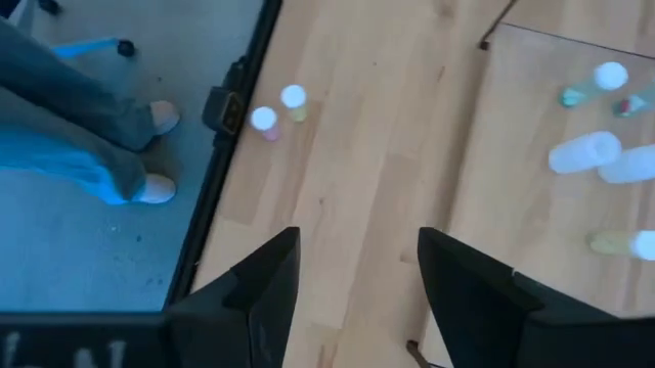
Query: To get the yellowish bottle located at (617, 243) straight ahead of the gripper, up or down in its camera view?
Options: up | down
Result: down
Query: Next target the white cap located at (610, 73): what gripper-frame move gets the fingertips there?
Options: 10.6 inches to the left, 1.7 inches up, 9.8 inches forward | 10.6 inches to the right, 1.7 inches up, 9.8 inches forward | 10.6 inches to the left, 1.7 inches down, 9.8 inches forward | 10.6 inches to the right, 1.7 inches down, 9.8 inches forward
Result: 10.6 inches to the right, 1.7 inches up, 9.8 inches forward
Query: How far forward, along the gripper's axis, is the yellowish bottle located at (617, 243) from the tips of the jaws?
Options: 7.4 inches | 4.6 inches | 2.8 inches | 1.7 inches
Result: 7.4 inches
Query: Is the target, the yellowish bottle located at (617, 243), left or right of where the fingers are?
Options: left | right
Result: right
